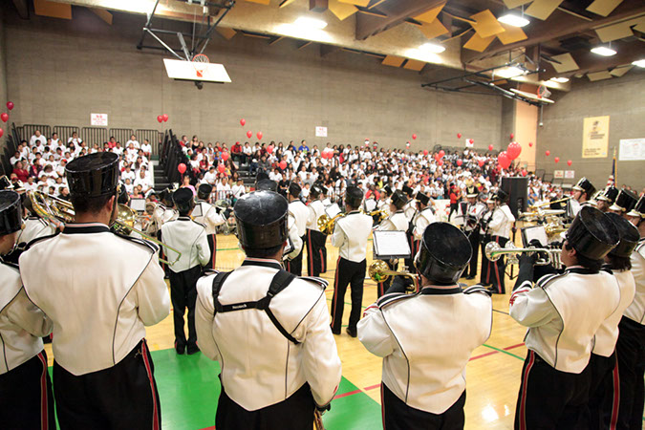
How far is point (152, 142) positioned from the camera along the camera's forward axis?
1841cm

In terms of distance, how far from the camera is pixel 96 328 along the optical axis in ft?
6.42

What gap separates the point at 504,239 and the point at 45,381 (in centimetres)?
739

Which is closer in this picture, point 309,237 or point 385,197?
point 309,237

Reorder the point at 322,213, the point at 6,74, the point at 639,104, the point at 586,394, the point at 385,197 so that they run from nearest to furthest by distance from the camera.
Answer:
1. the point at 586,394
2. the point at 322,213
3. the point at 385,197
4. the point at 6,74
5. the point at 639,104

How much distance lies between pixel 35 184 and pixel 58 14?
768 cm

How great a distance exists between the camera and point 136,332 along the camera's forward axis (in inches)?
84.7

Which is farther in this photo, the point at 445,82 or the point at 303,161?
the point at 445,82

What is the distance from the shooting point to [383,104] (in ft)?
81.9

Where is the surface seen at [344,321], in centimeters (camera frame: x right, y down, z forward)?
(32, 157, 594)

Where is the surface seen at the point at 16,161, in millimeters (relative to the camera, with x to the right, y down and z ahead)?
(-10301, -1787, 13531)

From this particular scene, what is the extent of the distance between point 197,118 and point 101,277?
62.0ft

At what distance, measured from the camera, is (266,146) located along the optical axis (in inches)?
811

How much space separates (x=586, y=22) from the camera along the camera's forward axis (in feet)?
51.3

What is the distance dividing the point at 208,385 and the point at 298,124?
19.3m

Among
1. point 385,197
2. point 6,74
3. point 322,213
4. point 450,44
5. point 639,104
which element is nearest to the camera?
point 322,213

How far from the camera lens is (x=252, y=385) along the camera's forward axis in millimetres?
1861

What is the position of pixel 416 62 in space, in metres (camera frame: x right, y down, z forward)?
(5.49, -8.94, 23.56)

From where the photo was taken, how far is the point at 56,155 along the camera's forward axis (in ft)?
46.8

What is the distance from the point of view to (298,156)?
1941 centimetres

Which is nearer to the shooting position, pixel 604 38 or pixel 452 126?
pixel 604 38

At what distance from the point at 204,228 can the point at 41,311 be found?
2571 millimetres

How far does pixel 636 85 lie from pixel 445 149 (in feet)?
40.0
